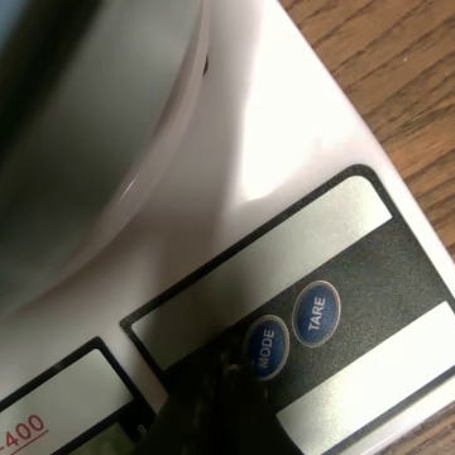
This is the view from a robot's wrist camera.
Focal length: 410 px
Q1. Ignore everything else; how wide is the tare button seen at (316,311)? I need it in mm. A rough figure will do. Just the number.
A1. 11

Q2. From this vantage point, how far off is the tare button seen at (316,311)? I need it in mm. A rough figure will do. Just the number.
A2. 96

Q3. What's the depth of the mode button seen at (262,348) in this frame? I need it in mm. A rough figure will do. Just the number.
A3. 97

